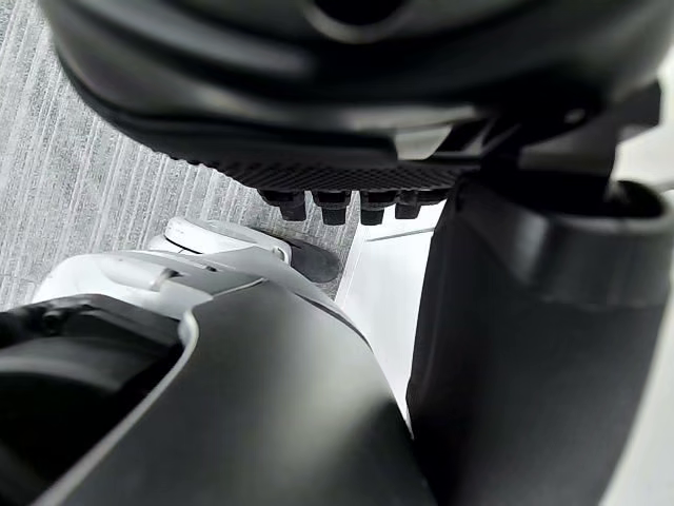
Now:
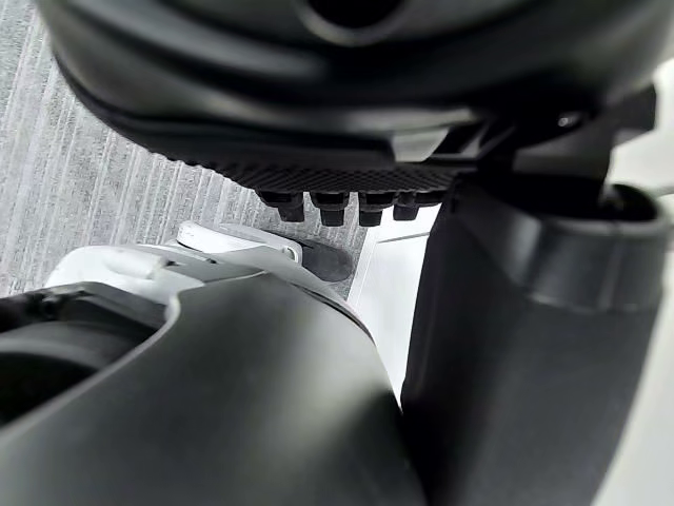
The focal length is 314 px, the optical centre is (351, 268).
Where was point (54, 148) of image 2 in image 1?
[35, 139]
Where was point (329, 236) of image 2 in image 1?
[317, 234]
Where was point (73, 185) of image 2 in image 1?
[54, 177]
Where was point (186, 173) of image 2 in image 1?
[172, 167]
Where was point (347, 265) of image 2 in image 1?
[334, 265]
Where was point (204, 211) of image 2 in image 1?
[190, 206]
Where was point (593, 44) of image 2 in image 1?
on the gripper
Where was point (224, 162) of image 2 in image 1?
on the gripper
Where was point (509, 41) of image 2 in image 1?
on the gripper
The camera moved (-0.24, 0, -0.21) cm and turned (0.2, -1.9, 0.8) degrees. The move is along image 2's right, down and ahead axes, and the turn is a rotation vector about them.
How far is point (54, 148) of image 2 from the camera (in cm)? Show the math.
Match in image 1: (35, 139)
Lens distortion: small
Corrected for the turn = (35, 139) rotated by (-0.2, 1.9, -0.8) degrees = (54, 149)
Disparity in y = 149 - 148 = 1 px, too small to triangulate
Estimated depth ≈ 53.3 cm
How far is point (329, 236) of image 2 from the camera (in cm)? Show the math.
Match in image 1: (317, 234)
Lens distortion: small
Corrected for the turn = (317, 234) rotated by (-0.2, 1.9, -0.8) degrees = (327, 236)
Disparity in x = 327 - 329 = -2 px, too small to triangulate
Estimated depth ≈ 61.3 cm
